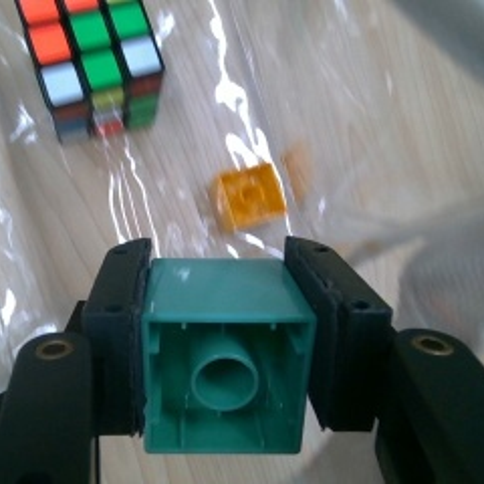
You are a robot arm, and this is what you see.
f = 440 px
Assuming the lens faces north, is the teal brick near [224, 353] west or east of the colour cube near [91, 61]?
east
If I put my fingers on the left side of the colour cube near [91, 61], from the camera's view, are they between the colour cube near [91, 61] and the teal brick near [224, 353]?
no
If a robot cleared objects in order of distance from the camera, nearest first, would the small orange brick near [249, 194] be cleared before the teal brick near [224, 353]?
no
